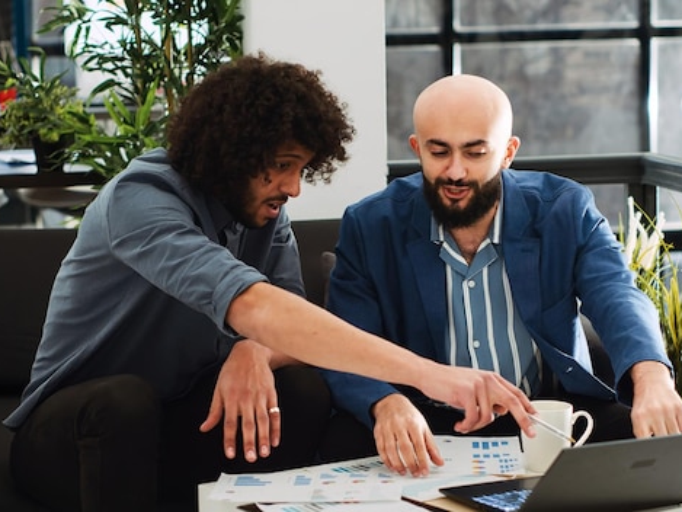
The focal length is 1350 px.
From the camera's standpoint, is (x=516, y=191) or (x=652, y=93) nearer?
(x=516, y=191)

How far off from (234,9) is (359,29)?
1.11ft

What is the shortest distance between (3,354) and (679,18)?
334 cm

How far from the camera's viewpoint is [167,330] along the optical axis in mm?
2501

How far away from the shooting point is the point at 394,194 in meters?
2.78

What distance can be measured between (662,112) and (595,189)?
52 cm

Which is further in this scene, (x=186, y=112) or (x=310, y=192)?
(x=310, y=192)

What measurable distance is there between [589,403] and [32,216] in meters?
5.87

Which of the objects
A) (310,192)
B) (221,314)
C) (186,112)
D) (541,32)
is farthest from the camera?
(541,32)

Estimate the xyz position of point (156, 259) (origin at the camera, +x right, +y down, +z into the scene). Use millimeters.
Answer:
(-303, 6, 2212)

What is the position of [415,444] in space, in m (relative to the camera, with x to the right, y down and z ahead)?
(0.12, 0.29, 2.12)

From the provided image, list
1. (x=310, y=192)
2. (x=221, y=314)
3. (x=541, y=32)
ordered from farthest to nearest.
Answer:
(x=541, y=32)
(x=310, y=192)
(x=221, y=314)

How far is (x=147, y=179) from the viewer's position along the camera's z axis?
2383 millimetres

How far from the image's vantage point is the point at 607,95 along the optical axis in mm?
5389

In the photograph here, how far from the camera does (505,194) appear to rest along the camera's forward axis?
272cm

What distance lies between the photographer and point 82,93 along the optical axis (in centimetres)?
676

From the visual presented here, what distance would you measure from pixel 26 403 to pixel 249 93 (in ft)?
2.32

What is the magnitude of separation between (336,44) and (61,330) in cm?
136

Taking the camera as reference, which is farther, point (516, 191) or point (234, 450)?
point (516, 191)

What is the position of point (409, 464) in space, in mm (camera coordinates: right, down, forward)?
(106, 323, 2096)

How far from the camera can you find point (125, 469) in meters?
2.29

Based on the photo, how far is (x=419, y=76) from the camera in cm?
510

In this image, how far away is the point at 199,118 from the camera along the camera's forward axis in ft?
7.93
